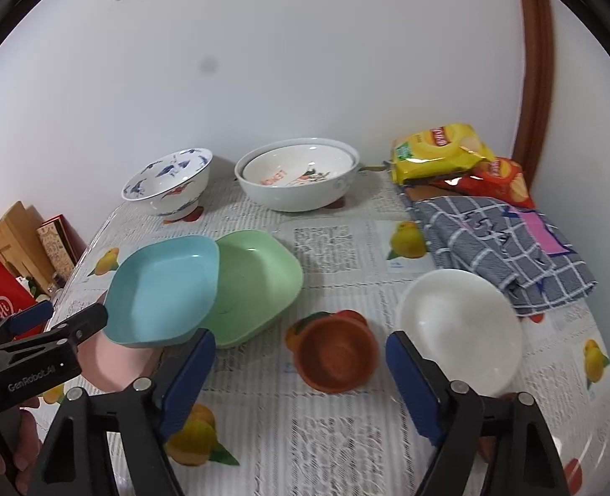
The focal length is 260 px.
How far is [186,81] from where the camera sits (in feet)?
1.260

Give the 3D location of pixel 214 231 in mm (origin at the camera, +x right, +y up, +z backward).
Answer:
(-141, 27, -386)

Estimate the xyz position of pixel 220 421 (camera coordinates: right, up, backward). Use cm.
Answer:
(-7.6, -15.5, -18.5)

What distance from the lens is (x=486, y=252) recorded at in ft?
0.727

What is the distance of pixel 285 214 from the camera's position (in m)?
0.401

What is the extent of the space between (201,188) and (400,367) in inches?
16.18

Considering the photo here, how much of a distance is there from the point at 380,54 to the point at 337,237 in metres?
0.358

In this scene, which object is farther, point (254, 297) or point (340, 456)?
point (254, 297)

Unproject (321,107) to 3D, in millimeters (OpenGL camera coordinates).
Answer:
(32, 265, -437)

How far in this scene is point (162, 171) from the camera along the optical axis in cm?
46.2

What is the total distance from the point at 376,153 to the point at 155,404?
1.749ft

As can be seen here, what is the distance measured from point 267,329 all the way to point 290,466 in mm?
139

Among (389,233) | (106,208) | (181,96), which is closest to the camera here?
(389,233)

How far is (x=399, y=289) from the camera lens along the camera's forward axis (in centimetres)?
27.7

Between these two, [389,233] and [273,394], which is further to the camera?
[389,233]

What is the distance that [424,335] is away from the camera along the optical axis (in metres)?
0.225

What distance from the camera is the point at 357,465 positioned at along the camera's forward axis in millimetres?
150

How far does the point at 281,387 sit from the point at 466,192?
1.373 ft

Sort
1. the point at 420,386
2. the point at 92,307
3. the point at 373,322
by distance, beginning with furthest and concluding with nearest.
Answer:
the point at 373,322
the point at 92,307
the point at 420,386

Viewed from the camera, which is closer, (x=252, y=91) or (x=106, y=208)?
(x=252, y=91)

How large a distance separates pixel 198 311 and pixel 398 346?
196 mm

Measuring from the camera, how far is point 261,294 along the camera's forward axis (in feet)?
0.948

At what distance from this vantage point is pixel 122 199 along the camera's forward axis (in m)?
0.531
